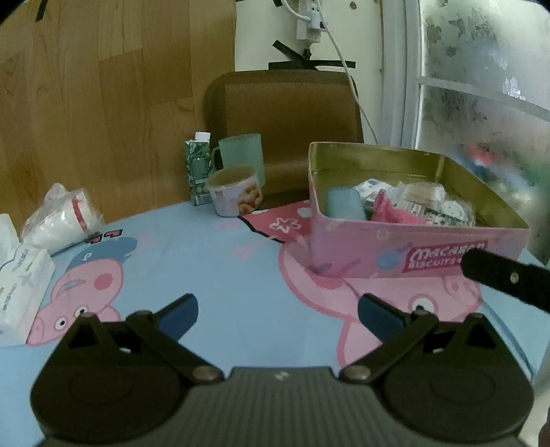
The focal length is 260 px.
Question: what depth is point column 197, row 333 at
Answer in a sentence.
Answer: Point column 197, row 333 has a depth from the camera of 20.8 cm.

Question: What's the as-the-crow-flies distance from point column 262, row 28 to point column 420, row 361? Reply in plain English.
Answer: Straight-line distance, point column 262, row 28 to point column 420, row 361: 56.9 cm.

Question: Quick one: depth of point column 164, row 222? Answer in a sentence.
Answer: Point column 164, row 222 has a depth from the camera of 38.6 cm.

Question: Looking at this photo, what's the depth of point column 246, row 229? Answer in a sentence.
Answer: Seen from the camera, point column 246, row 229 lies at a depth of 34.9 cm.

